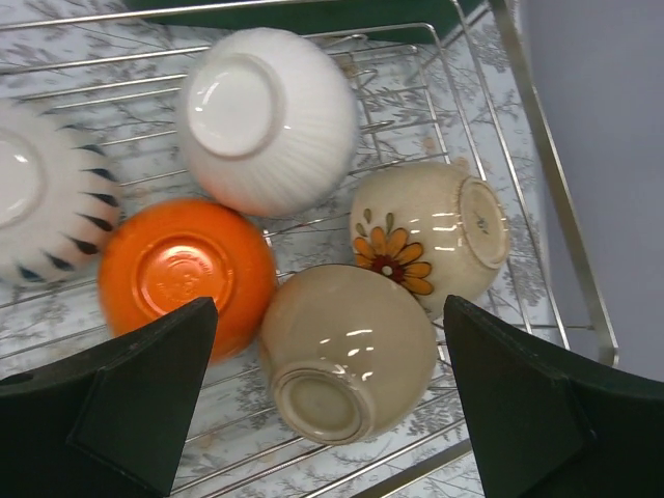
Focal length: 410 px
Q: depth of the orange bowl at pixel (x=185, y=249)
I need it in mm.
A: about 229 millimeters
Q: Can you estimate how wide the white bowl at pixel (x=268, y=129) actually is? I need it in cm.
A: about 10.4 centimeters
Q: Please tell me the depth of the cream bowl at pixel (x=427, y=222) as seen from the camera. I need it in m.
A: about 0.237 meters
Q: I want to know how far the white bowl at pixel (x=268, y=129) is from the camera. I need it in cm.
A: about 21.2 centimeters
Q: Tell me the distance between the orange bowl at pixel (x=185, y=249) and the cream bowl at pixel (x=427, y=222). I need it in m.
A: about 0.140 meters
